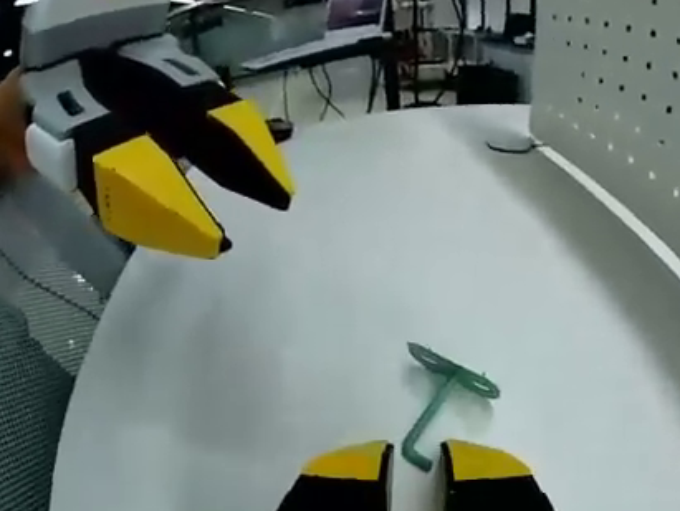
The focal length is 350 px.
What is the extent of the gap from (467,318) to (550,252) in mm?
83

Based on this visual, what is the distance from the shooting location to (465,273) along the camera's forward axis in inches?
7.74

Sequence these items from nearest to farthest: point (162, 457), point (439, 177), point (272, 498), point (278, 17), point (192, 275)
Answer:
1. point (272, 498)
2. point (162, 457)
3. point (192, 275)
4. point (439, 177)
5. point (278, 17)

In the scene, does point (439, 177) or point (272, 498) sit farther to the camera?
point (439, 177)

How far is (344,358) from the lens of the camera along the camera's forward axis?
16.6 centimetres

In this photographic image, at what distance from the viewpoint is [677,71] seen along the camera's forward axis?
117 millimetres

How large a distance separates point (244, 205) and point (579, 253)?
0.284 meters

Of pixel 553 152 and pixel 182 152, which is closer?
pixel 182 152

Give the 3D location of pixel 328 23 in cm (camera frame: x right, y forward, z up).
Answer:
(-6.5, 79.1, 61.8)

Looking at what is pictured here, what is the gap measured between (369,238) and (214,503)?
18.7cm

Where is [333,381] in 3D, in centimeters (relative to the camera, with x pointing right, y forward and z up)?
(-0.5, 15.6, -5.8)

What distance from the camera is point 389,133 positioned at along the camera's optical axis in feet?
1.374

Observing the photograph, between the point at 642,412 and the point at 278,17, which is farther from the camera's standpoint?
the point at 278,17

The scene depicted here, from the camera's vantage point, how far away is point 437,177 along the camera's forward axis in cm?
30.0

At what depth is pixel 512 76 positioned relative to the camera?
199.0 centimetres

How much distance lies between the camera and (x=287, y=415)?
5.75 inches

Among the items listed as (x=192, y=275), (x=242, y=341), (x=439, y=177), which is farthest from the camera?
(x=439, y=177)

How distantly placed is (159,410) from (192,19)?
254.60 inches

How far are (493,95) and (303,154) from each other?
7.384ft

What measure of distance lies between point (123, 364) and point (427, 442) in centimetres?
19.1

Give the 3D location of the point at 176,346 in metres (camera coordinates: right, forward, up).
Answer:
(-0.103, 0.194, -0.052)

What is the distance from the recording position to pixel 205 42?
4.840 meters

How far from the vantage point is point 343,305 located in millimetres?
195
